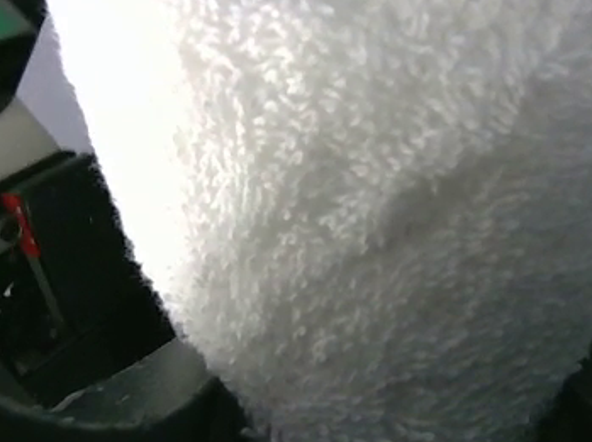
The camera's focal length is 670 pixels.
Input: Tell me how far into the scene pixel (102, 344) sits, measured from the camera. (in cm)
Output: 21.7cm.
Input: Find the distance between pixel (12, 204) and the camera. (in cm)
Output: 19.3cm.
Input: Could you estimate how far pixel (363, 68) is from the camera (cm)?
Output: 6.1cm.
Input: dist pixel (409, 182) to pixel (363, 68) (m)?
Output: 0.011m.
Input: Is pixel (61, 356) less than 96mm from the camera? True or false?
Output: False.
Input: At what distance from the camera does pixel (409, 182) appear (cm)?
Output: 6.2cm.
